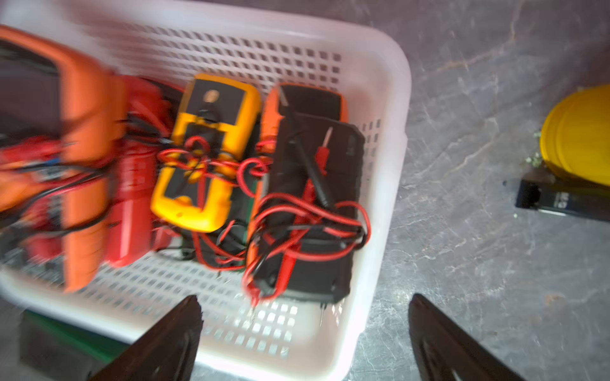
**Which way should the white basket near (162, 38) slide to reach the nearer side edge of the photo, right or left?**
left

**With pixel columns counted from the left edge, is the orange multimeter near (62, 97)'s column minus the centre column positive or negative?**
negative

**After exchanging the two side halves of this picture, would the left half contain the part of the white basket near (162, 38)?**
no

